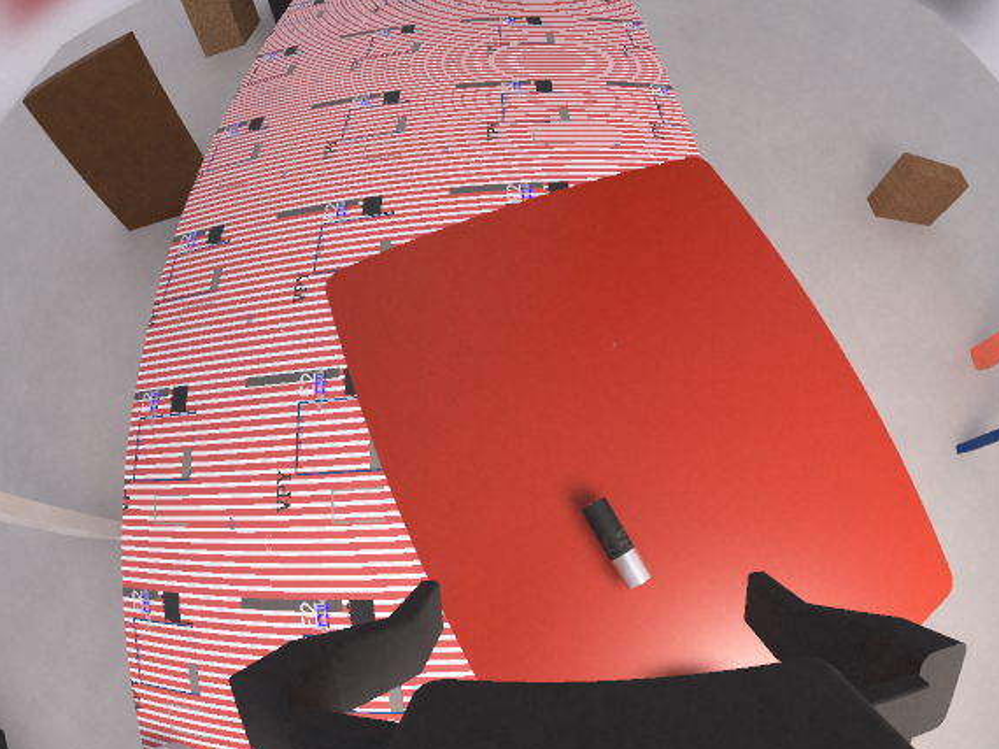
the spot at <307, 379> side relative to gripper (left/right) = left
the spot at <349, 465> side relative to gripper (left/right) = left
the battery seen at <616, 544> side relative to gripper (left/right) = right
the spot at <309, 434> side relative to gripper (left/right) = left
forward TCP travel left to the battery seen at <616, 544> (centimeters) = 20.9
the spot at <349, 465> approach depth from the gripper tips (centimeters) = 23.6
